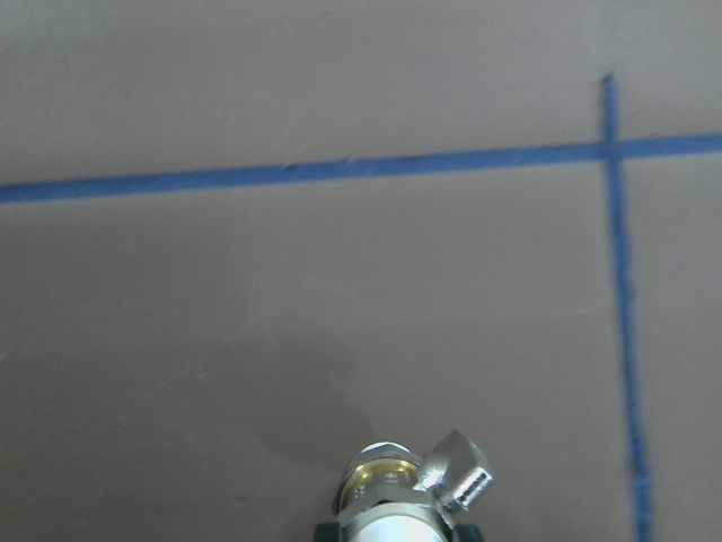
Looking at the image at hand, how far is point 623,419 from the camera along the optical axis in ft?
0.858

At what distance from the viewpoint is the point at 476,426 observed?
0.261 metres

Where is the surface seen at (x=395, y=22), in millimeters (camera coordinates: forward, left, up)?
(276, -18, 133)

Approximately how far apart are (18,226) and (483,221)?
9.33 inches

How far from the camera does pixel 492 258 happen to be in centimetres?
26.7

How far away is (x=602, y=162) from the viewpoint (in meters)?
0.271

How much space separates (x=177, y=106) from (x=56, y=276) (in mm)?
106

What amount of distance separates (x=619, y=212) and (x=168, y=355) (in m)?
0.240

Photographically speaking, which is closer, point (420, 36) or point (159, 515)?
point (159, 515)

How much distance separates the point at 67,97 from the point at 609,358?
30.9 centimetres

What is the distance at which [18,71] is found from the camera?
0.895 ft

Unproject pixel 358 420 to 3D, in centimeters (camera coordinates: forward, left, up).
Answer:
(26.0, 0.2, -7.3)

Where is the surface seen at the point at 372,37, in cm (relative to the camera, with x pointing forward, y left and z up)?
(27.6, -0.6, 12.4)

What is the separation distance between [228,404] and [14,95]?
19.6cm

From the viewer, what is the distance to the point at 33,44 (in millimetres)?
274

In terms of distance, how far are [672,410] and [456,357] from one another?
4.41 inches

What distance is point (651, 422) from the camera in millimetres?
262

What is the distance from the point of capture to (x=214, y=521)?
0.256m

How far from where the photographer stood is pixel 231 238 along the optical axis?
0.267 metres
